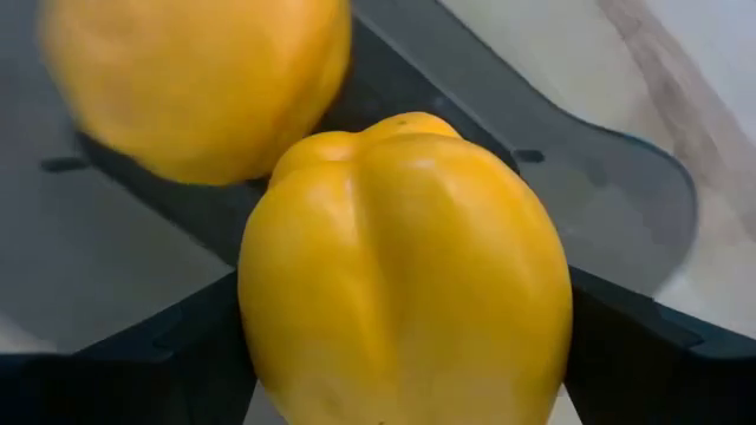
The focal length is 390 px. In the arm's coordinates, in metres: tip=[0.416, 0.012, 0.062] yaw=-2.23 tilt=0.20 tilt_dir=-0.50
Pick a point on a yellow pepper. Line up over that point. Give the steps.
Yellow pepper: at (405, 295)
Going straight down, the gripper lands at: (414, 277)
Offset right in the image ≈ -0.004 m
Offset up in the image ≈ 0.008 m (measured parallel to the ground, though from here the point appears below the landing spot)
Image right, in the arm's axes = (cos(yaw), sin(yaw)) = (cos(-2.23), sin(-2.23)) = (-0.612, -0.790)
Image up, in the arm's axes = (-sin(yaw), cos(yaw)) = (0.790, -0.612)
Move = offset right × image right + offset up × image up = -0.004 × (-0.612, -0.790) + 0.008 × (0.790, -0.612) = (0.009, -0.002) m
Goal = tip + move = (0.416, 0.012) + (0.009, -0.002) = (0.425, 0.010) m
Length of the move = √(0.009² + (-0.002)²) = 0.009 m
Lined up already (within 0.02 m)? 0.009 < 0.02, so yes
